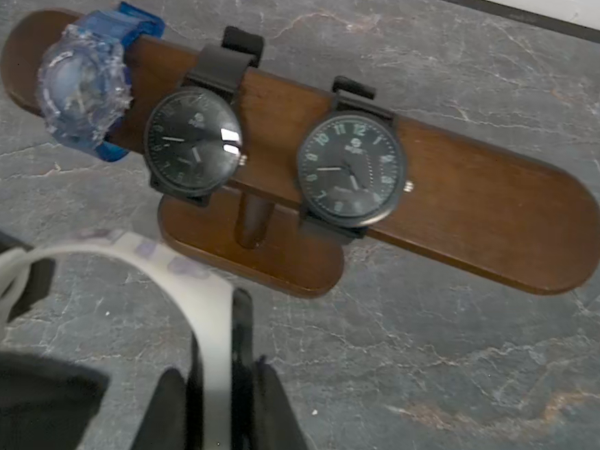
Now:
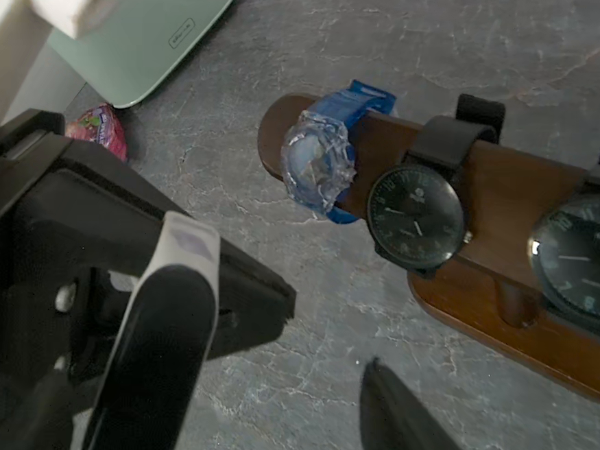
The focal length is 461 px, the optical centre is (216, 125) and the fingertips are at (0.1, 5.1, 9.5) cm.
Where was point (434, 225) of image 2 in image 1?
[212, 150]
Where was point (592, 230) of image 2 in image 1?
[342, 143]
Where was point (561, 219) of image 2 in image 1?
[320, 136]
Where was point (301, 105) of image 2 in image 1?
[62, 20]
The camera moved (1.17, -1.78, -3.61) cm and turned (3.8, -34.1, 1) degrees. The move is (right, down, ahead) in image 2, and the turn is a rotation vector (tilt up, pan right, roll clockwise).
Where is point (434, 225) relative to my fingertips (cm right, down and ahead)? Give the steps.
Same point in image 1: (212, 150)
Lens distortion: small
Without the rotation = (212, 150) rotated by (-3.8, 34.1, -1) degrees = (524, 187)
Shift in x = 524 - 434 = 90 px
Pixels from centre = 524 - 216 = 308 px
Depth = (focal length · move right - pixels from centre · move ahead) / shift = (461 · 1.17 - 308 · (-3.61)) / 90 = (539.37 - (-1111.88)) / 90 = 1651.25 / 90 = 18.3 cm
Right of the camera ≈ 8.7 cm
Down from the camera ≈ 3.7 cm
Offset = (right, down, depth) - fingertips = (8.7, 3.7, 18.3) - (0.1, 5.1, 9.5) = (8.6, -1.4, 8.8) cm
Between the fingers? no
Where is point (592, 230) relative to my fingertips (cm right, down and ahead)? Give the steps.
Same point in image 1: (342, 143)
Lens distortion: small
Without the rotation = (342, 143) rotated by (-3.8, 34.1, -1) degrees = (757, 185)
Shift in x = 757 - 592 = 165 px
Pixels from centre = 757 - 216 = 541 px
Depth = (focal length · move right - pixels from centre · move ahead) / shift = (461 · 1.17 - 541 · (-3.61)) / 165 = (539.37 - (-1953.01)) / 165 = 2492.38 / 165 = 15.1 cm
Right of the camera ≈ 12.3 cm
Down from the camera ≈ 3.2 cm
Offset = (right, down, depth) - fingertips = (12.3, 3.2, 15.1) - (0.1, 5.1, 9.5) = (12.2, -1.9, 5.6) cm
Between the fingers? no
